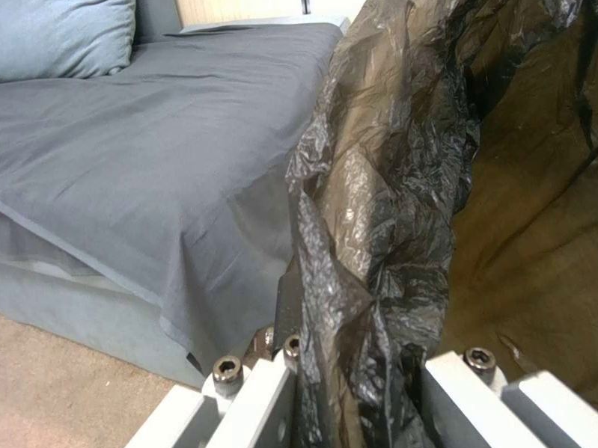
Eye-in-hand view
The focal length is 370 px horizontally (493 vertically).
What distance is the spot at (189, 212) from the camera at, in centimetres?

45.5 centimetres

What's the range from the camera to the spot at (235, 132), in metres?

0.586 metres

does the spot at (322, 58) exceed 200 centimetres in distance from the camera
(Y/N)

N

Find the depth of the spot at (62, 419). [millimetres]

611 millimetres

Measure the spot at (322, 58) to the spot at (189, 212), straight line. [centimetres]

46.8 centimetres

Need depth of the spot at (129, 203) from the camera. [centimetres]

47.5 centimetres

